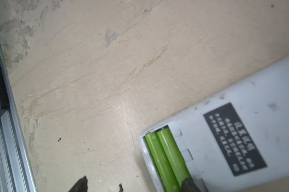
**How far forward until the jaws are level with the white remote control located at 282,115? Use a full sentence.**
The approach depth from the fingertips to the white remote control located at 282,115 is about 0.2 inches.

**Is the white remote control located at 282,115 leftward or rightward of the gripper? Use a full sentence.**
The white remote control located at 282,115 lies to the gripper's right.

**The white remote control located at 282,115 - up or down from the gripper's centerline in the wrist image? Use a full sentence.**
To line up on the white remote control located at 282,115, the camera view shows the gripper should go up.

